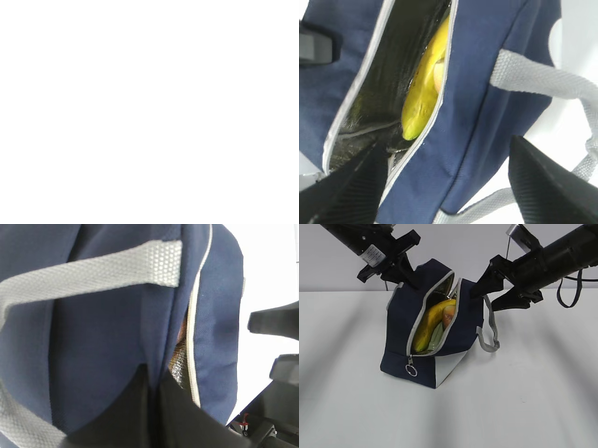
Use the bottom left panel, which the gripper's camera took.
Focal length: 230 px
When you look at this picture and think about how far things are from the camera, which would you say is nearer, the surface at (x=160, y=376) or the surface at (x=116, y=349)?
[A] the surface at (x=160, y=376)
[B] the surface at (x=116, y=349)
[A]
When you look at this picture and think about how far things are from the camera, which would you say is nearer, the surface at (x=239, y=231) or the surface at (x=130, y=280)?
[A] the surface at (x=130, y=280)
[B] the surface at (x=239, y=231)
[A]
When you look at this picture and think about how far things are from the camera, which would you say is nearer, the surface at (x=62, y=396) or the surface at (x=104, y=281)?
[A] the surface at (x=104, y=281)
[B] the surface at (x=62, y=396)
[A]
How far is the surface at (x=108, y=412) from where the picture was taken?
[A] 0.048 m
[B] 0.032 m
[C] 0.073 m
[D] 0.021 m
[C]
